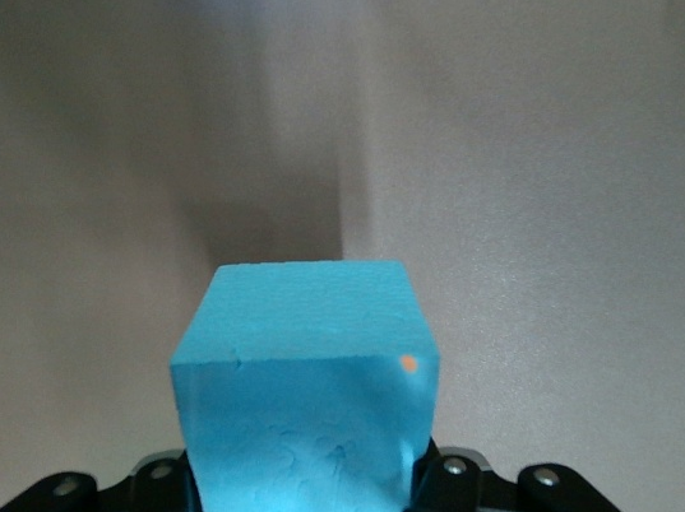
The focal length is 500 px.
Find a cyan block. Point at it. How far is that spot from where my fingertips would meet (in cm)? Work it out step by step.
Where the fingertips would meet: pixel (317, 418), depth ≈ 16.4 cm
Cyan block: pixel (305, 361), depth ≈ 10.6 cm
Ahead = object depth - fingertip depth = 10.6 - 16.4 = -5.8 cm
Right of the fingertips ≈ 0.1 cm
Down from the fingertips ≈ -3.3 cm
Distance = √(ahead² + right² + down²) = √((-5.8)² + 0.1² + (-3.3)²) = 6.7 cm
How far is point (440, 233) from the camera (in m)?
0.23
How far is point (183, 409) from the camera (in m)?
0.11
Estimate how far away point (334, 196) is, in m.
0.23
